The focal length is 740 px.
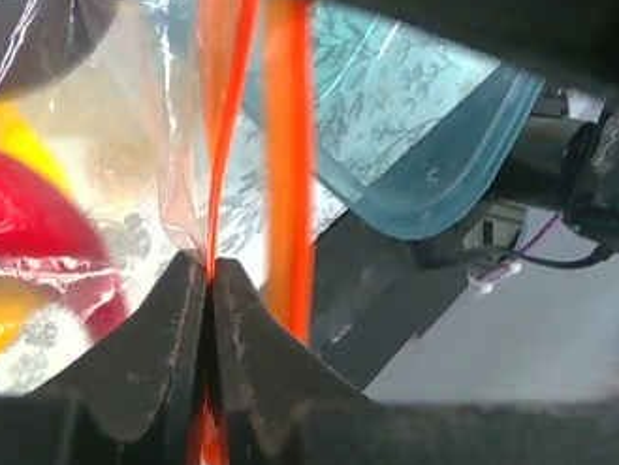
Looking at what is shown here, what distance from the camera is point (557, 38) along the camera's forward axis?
0.521 feet

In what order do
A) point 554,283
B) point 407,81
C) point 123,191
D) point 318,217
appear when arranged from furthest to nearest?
1. point 554,283
2. point 407,81
3. point 318,217
4. point 123,191

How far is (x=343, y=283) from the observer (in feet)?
1.450

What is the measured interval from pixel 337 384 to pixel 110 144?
0.773 ft

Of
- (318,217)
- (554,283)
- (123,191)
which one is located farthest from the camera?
(554,283)

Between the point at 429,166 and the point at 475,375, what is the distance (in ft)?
0.686

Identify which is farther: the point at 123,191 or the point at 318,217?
the point at 318,217

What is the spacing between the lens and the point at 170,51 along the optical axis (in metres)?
0.304

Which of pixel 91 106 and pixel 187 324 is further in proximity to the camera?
pixel 91 106

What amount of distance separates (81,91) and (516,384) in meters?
0.498

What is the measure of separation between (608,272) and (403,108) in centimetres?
40.7

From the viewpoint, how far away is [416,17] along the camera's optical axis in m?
0.156

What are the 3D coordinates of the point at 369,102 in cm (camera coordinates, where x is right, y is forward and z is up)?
(3.3, 41.9, 7.3)

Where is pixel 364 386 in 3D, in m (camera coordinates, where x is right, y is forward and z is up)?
(0.033, 0.485, -0.097)

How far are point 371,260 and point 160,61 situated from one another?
205 millimetres

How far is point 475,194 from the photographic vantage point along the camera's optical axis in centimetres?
48.4

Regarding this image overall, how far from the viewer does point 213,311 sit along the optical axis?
11.1 cm

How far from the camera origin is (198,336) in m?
0.097

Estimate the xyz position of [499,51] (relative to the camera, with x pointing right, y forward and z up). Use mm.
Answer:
(39, 156, 38)

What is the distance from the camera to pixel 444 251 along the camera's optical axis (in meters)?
0.509

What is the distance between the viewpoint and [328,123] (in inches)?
15.61

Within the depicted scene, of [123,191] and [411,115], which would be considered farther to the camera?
[411,115]

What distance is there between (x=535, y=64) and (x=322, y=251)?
272 mm
